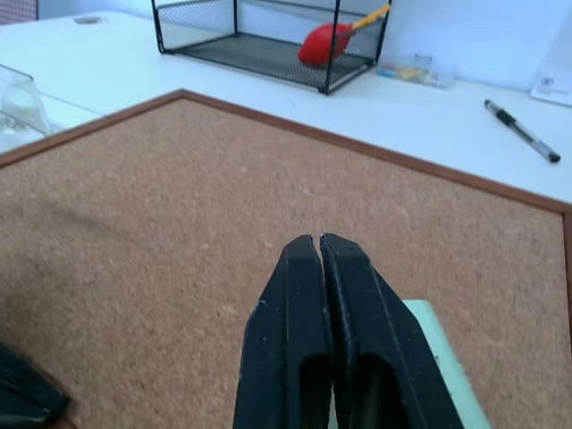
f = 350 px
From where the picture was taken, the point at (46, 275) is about 177 mm away.
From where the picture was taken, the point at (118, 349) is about 147 mm away.
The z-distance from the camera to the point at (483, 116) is 415 mm.
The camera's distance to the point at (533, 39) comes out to 469 mm.
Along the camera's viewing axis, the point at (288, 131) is 327 mm out.
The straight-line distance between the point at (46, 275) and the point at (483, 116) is 456 mm.
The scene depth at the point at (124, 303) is 166 mm.
